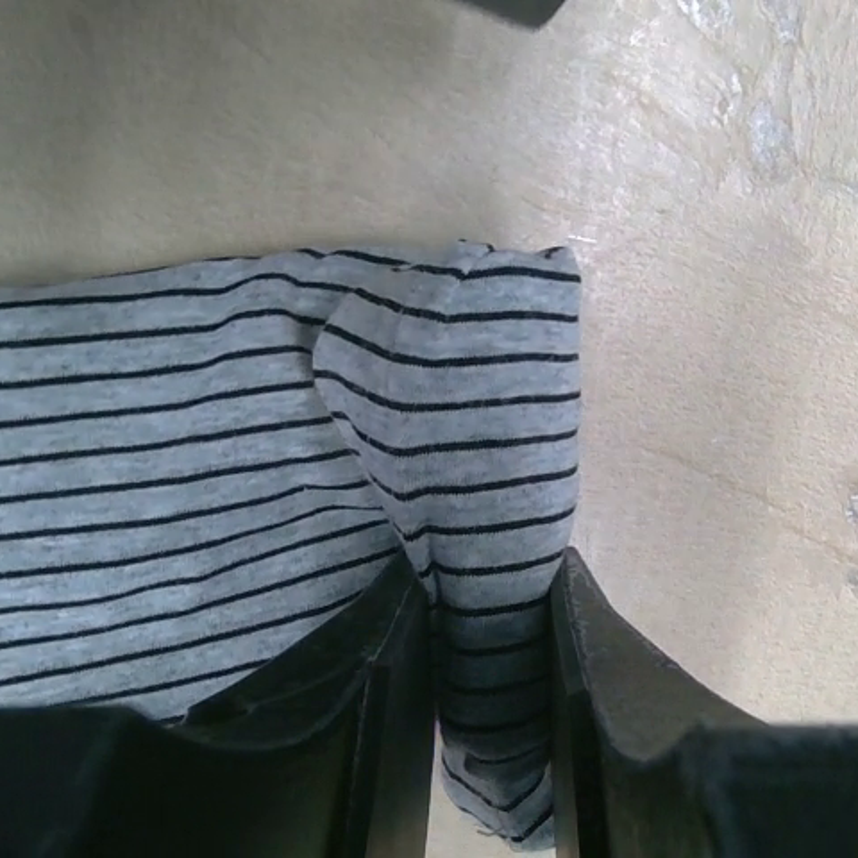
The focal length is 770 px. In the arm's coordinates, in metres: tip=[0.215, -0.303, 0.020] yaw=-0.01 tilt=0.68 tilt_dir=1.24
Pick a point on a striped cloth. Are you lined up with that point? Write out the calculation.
Striped cloth: at (106, 469)
Going straight down, the gripper lands at: (497, 560)
Gap right in the image ≈ -0.067 m
Gap up in the image ≈ 0.020 m
Image right, in the arm's axes = (cos(yaw), sin(yaw)) = (cos(-0.01), sin(-0.01)) = (1.000, -0.010)
Image up, in the arm's axes = (-sin(yaw), cos(yaw)) = (0.010, 1.000)
Move = gap right * image right + gap up * image up = -0.067 * (1.000, -0.010) + 0.020 * (0.010, 1.000) = (-0.067, 0.021) m
New position = tip + move = (0.215, -0.303) + (-0.067, 0.021) = (0.148, -0.282) m
Length of the move = sqrt((-0.067)^2 + 0.021^2) = 0.070 m
Lined up (within 0.02 m)? 0.070 >= 0.02, so no
